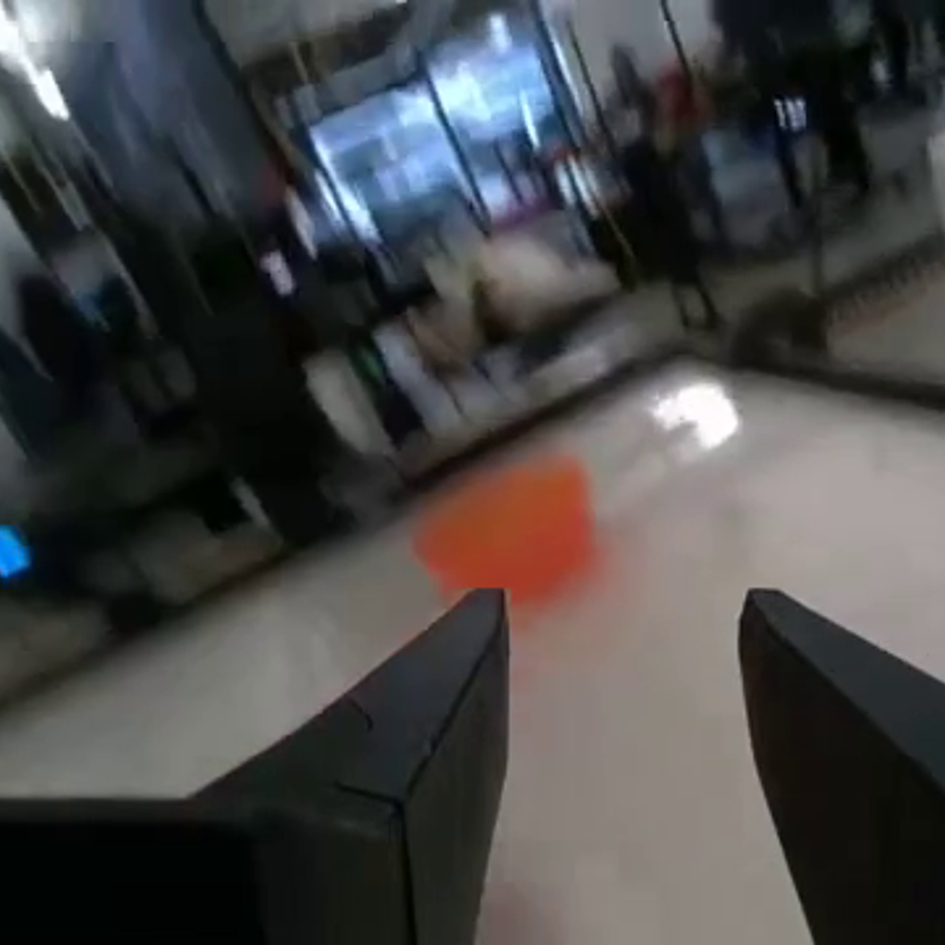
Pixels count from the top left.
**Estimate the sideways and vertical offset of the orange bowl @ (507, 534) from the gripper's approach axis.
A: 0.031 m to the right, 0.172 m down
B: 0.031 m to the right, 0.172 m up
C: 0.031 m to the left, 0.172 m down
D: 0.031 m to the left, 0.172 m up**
C: 0.031 m to the left, 0.172 m down

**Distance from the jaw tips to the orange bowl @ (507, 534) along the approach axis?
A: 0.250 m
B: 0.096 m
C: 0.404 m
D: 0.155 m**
C: 0.404 m

